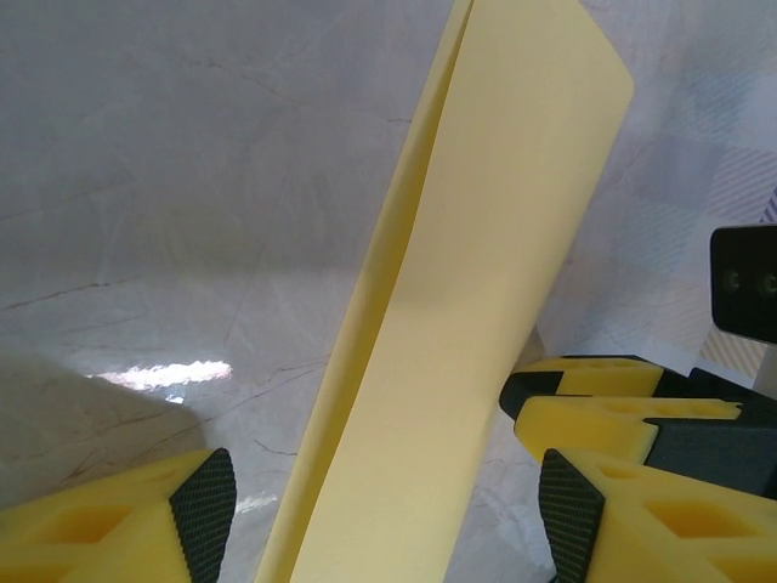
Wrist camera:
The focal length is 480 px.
- left or right to line up w/ the yellow sheet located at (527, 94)? Tell me briefly.
- Right, I think.
- Estimate the vertical offset, in the end effector's frame, from the end-effector axis to the yellow sheet. [centimeters] Tell me briefly.
- 6.4cm up in the tool frame.
- Where along the depth axis is the yellow sheet, counting from the camera? [centimeters] Tell me briefly.
- 12.8cm from the camera.
